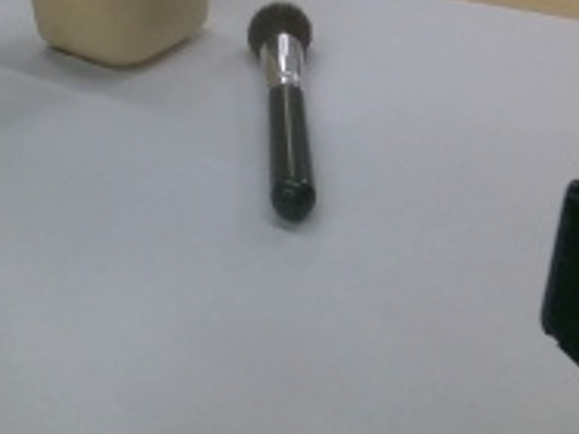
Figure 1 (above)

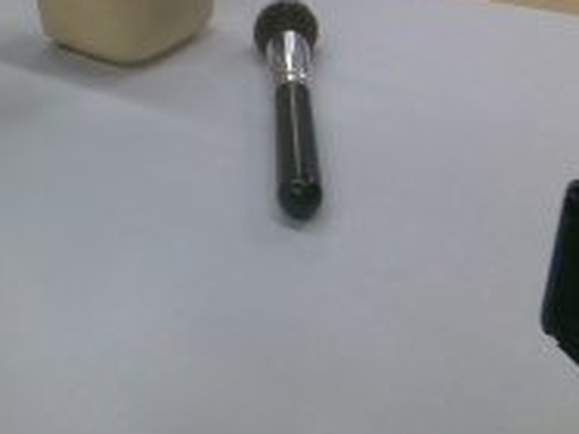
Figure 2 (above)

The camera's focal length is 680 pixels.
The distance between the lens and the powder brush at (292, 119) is 27.6 centimeters.
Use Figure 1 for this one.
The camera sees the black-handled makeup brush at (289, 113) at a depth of 28.3 centimeters.
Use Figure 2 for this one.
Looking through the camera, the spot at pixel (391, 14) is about 40.9 centimeters away.
